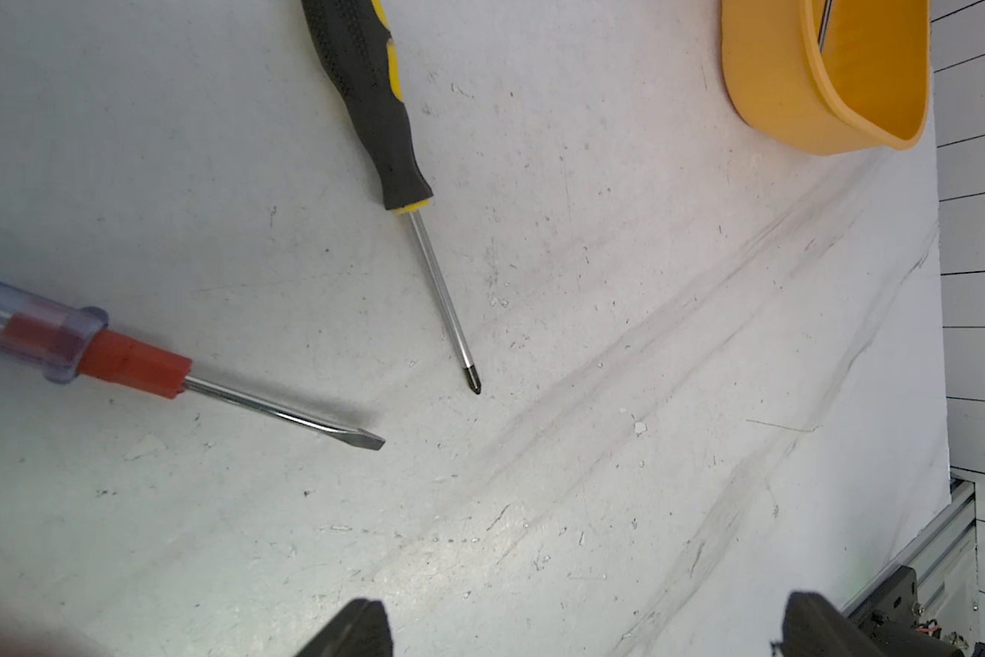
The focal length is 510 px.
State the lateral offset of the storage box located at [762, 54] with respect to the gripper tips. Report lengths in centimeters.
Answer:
Right: 11.0 centimetres.
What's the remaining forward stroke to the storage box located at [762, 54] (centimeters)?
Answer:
Approximately 25.6 centimetres.
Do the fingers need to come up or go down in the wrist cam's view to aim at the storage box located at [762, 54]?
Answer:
Up.
